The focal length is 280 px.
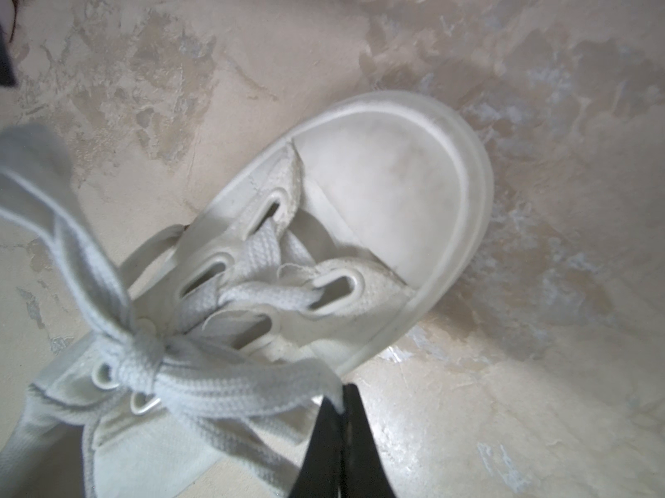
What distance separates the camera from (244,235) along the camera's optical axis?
106mm

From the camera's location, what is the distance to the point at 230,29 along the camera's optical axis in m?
0.17

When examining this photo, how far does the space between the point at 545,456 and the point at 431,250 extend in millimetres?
111

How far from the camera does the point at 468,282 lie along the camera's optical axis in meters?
0.13

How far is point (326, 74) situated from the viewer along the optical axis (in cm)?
14.8

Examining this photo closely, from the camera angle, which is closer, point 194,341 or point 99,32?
point 194,341

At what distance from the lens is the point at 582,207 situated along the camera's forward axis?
114 mm

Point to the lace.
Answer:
(249, 388)

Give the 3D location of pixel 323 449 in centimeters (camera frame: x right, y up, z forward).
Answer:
(-0.2, -4.5, 6.8)

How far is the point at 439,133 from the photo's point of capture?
0.09 meters

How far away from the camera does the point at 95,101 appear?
0.20 m

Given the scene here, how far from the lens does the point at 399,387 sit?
14.2 centimetres

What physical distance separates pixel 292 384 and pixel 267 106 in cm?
13.9

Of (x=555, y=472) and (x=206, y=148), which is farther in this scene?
(x=206, y=148)

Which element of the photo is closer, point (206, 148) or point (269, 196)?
point (269, 196)

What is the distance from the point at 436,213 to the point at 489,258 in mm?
58

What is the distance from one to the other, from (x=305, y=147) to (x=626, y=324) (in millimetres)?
145

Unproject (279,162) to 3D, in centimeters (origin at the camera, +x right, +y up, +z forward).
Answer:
(-2.0, 3.1, 10.8)
